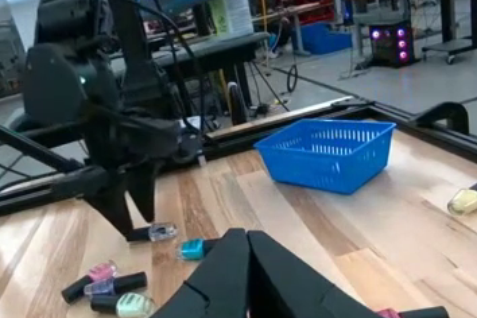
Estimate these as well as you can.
Query: What horizontal-and-vertical displacement aligns the gripper with the bottle located at (131, 306) in inches?
Result: left by 3 in and down by 8 in
Query: Relative to my gripper, is the dark cap located at (104, 303) on the left or the right?
Result: left
Query: How far to go forward till I'm level with the bottle located at (131, 306) in inches?
Result: around 9 in
Query: Measured only along the gripper's pointing direction, how far away from the fingertips is the dark cap located at (104, 303) in inches?
Result: around 10 in
Query: How close are the fingertips to the blue basket located at (326, 155), distance-wise in inches?
Result: around 16 in
